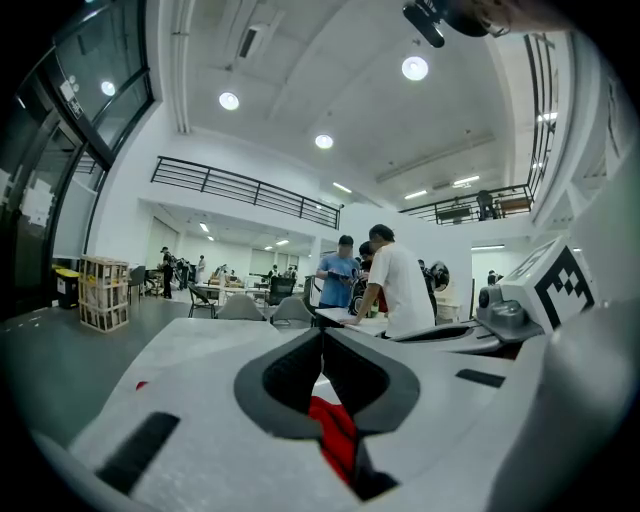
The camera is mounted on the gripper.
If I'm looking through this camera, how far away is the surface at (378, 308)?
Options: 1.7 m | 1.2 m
1.7 m

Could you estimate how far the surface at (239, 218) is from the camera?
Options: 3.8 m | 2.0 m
3.8 m

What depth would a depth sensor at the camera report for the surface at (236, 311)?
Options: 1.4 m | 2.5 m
1.4 m

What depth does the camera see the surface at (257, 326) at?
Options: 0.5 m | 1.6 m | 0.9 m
0.9 m

